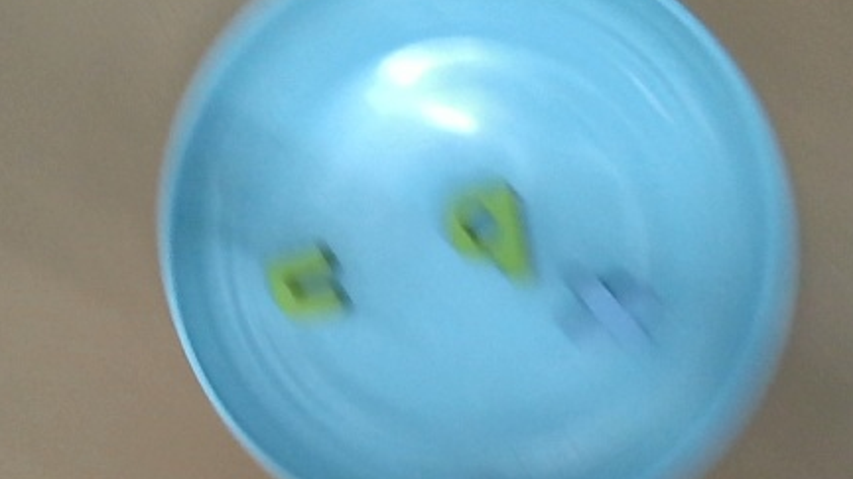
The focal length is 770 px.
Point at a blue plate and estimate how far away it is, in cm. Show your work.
Location: (690, 440)
Edges: (160, 236), (794, 236)
Size in the image = 794 − 160 = 634 px
Real size ≈ 20.0 cm
Distance = focal length × real size ÷ size in the image = 770 × 20.0 ÷ 634 = 24.3 cm
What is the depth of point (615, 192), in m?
0.246
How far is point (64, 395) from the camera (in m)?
0.306
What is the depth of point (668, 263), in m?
0.248
